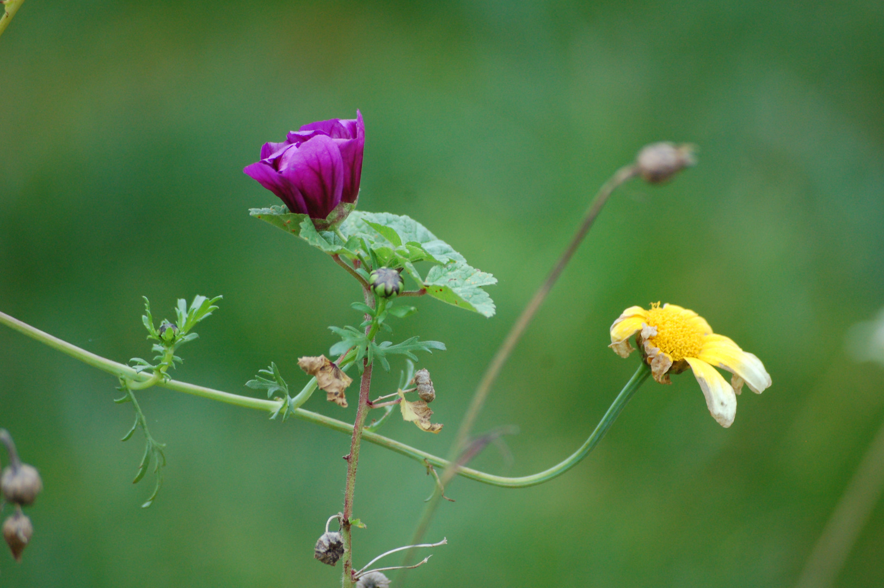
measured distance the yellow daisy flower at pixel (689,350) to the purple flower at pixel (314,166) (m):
0.112
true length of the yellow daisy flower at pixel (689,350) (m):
0.043
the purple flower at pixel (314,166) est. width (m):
0.026
